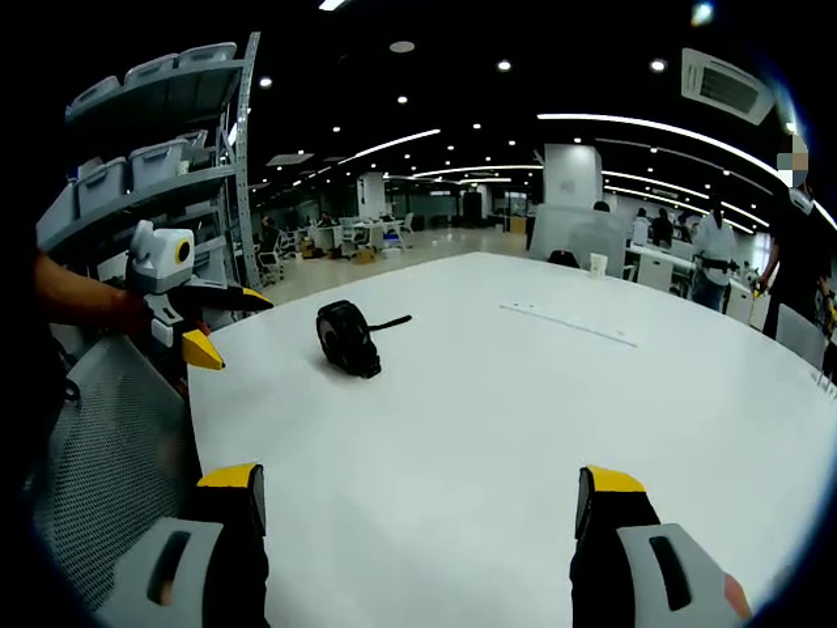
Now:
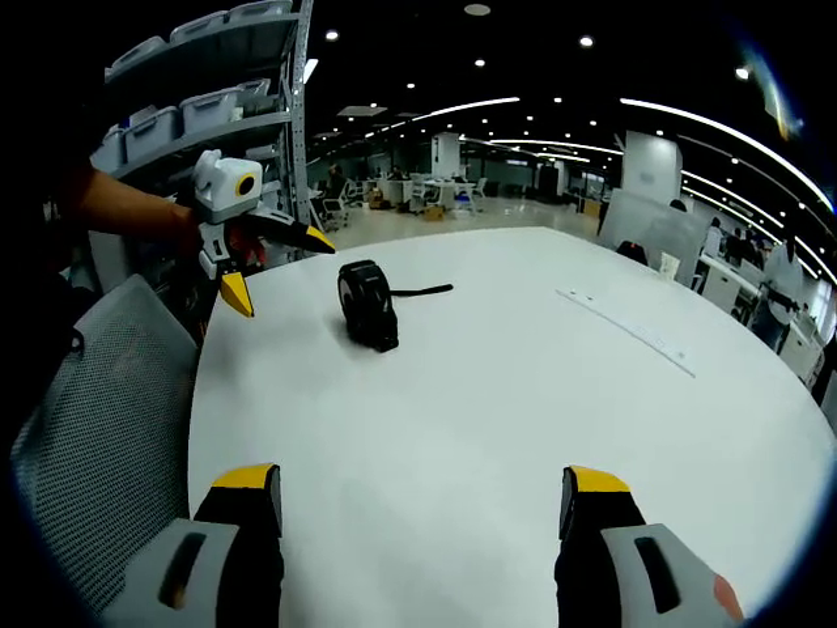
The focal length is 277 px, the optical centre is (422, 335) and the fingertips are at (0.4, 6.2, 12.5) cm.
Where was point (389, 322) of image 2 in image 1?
[370, 352]
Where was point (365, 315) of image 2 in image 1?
[348, 349]
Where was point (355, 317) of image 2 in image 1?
[337, 352]
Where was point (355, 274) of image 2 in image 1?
[335, 313]
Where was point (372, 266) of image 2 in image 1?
[348, 305]
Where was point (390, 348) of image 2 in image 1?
[375, 374]
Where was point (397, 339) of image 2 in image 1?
[380, 366]
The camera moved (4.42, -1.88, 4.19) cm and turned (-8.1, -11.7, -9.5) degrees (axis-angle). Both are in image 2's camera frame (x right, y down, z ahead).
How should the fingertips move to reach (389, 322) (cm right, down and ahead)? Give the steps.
Same point in image 1: (370, 352)
Lens distortion: small
Corrected for the turn = (370, 352) rotated by (8.1, 11.7, 9.5) degrees = (428, 309)
Parallax in x = 428 - 389 = 39 px
Pixels from centre = 428 - 422 = 6 px
Depth = (focal length × move right - pixels from centre × move ahead) / parallax = (277 × 4.42 - 6 × 4.19) / 39 = (1224.34 - 25.14) / 39 = 1199.2 / 39 = 30.7 cm
Right of the camera = (x - centre x) × depth / focal length = (389 - 422) × 30.7 / 277 = -3.7 cm
Down from the camera = (y - centre y) × depth / focal length = (322 - 335) × 30.7 / 277 = -1.4 cm
Offset = (right, down, depth) - fingertips = (-3.7, -1.4, 30.7) - (0.4, 6.2, 12.5) = (-4.1, -7.6, 18.2) cm
Between the fingers? no
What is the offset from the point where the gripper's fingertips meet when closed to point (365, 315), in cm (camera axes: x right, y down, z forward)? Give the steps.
Same point in image 1: (348, 349)
Lens distortion: small
Corrected for the turn = (348, 349) rotated by (8.1, 11.7, 9.5) degrees = (408, 303)
Parallax in x = 408 - 365 = 43 px
Pixels from centre = 408 - 422 = -14 px
Depth = (focal length × move right - pixels from centre × move ahead) / parallax = (277 × 4.42 - (-14) × 4.19) / 43 = (1224.34 - (-58.66)) / 43 = 1283 / 43 = 29.8 cm
Right of the camera ≈ -6.3 cm
Down from the camera ≈ -2.1 cm
Offset = (right, down, depth) - fingertips = (-6.3, -2.1, 29.8) - (0.4, 6.2, 12.5) = (-6.7, -8.3, 17.3) cm
Between the fingers? no
